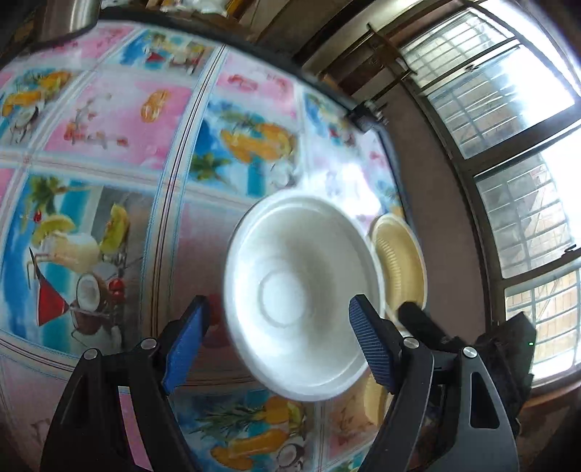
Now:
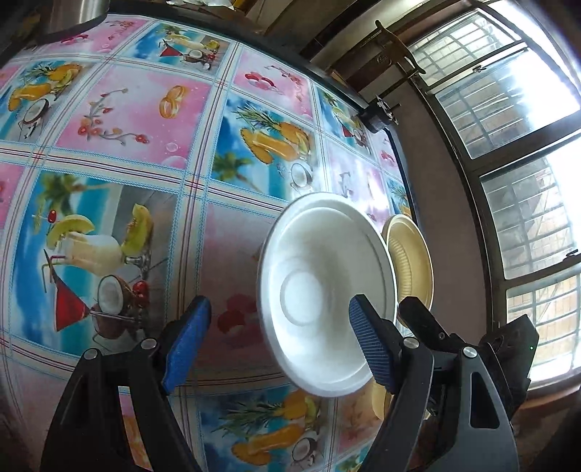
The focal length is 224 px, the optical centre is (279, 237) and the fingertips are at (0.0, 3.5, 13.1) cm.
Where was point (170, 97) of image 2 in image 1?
[151, 101]
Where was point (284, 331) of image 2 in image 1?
[261, 332]
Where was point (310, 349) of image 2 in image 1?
[290, 352]
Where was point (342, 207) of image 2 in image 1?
[320, 204]
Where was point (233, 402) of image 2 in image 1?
[211, 404]
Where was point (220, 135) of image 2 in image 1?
[200, 136]
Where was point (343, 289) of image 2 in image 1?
[327, 289]
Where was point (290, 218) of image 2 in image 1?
[262, 215]
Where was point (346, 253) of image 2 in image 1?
[328, 253]
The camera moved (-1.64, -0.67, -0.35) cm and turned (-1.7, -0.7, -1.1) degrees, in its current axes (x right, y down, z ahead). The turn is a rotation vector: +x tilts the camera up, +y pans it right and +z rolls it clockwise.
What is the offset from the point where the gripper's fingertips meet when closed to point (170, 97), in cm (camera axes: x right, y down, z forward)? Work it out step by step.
Same point in image 1: (151, 101)
Lens distortion: too large to triangulate
Depth by eye ≈ 17.0 cm
Right of the camera ≈ -10.8 cm
Down from the camera ≈ -13.9 cm
From the fingertips = (right, down, depth) − fingertips = (-10.8, -13.9, 17.0) − (0.0, 3.5, 13.1) = (-10.8, -17.4, 3.9) cm
Between the fingers? no
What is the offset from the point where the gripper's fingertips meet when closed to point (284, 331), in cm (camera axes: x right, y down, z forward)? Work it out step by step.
Same point in image 1: (261, 332)
Lens distortion: small
With the camera's turn undone = (261, 332) rotated by (1.7, 0.7, 1.1) degrees = (262, 324)
Disparity in x = 262 − 284 = -22 px
Pixels from centre = 262 − 279 = -17 px
Depth = (focal length × move right − pixels from centre × move ahead) ÷ disparity = (224 × (-1.64) − (-17) × (-0.35)) ÷ (-22) = (-367.36 − 5.95) ÷ (-22) = -373.31 ÷ (-22) = 17.0 cm
Right of the camera ≈ 0.4 cm
Down from the camera ≈ 7.6 cm
From the fingertips = (right, down, depth) − fingertips = (0.4, 7.6, 17.0) − (0.0, 3.5, 13.1) = (0.4, 4.1, 3.9) cm
Between the fingers? no
